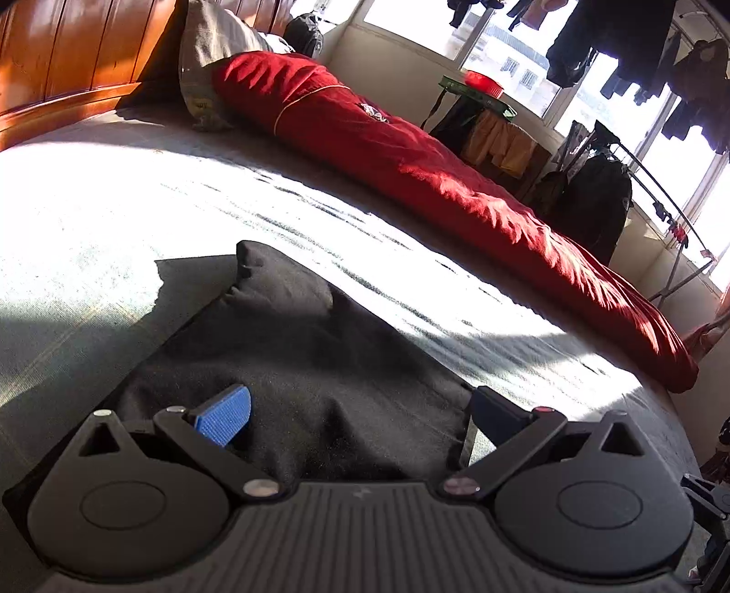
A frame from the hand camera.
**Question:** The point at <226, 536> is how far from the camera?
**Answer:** about 0.046 metres

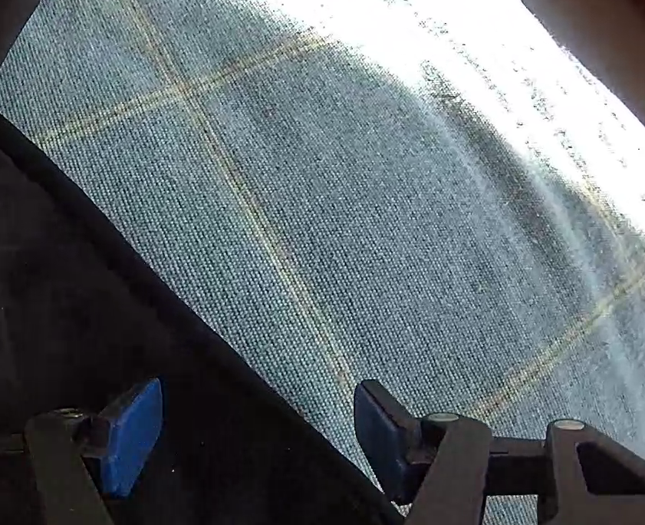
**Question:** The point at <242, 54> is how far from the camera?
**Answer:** about 0.213 metres

